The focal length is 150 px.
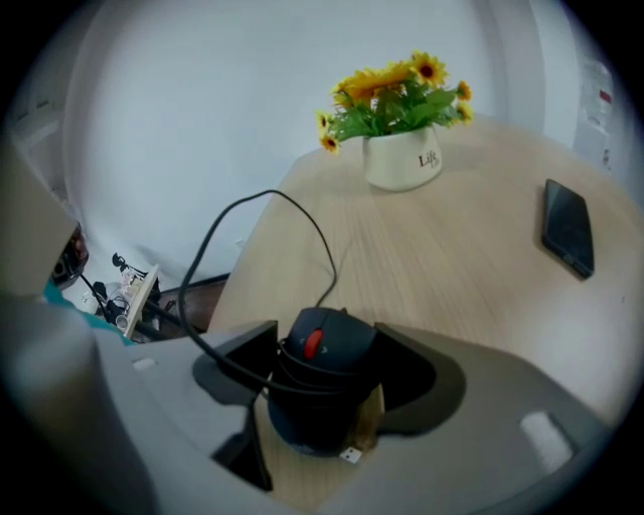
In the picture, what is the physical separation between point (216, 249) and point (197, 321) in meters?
1.033

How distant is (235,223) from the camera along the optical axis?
1044mm

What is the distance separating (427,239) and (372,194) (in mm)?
116

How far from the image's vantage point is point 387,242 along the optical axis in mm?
149

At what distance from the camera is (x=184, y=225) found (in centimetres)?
103.9

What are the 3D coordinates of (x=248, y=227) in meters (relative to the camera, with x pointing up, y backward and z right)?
(0.207, -1.075, -0.575)

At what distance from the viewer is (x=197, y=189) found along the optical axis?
0.803m

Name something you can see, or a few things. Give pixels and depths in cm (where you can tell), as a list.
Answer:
- wooden table [453,273]: 10.3 cm
- black computer mouse [322,393]

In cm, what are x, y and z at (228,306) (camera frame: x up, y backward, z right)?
(-7.1, -18.5, -13.1)

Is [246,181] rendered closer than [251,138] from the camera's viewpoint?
No

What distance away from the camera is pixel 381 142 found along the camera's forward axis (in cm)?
15.7

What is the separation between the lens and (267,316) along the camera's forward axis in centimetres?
15.0

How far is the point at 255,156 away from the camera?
679 mm

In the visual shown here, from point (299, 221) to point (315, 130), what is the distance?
626mm

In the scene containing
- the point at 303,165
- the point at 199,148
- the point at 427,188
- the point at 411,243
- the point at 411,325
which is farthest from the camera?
the point at 199,148

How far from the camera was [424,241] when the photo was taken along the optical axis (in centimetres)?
13.2

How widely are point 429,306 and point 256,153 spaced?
0.915 meters

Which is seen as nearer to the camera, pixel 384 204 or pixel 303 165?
pixel 384 204
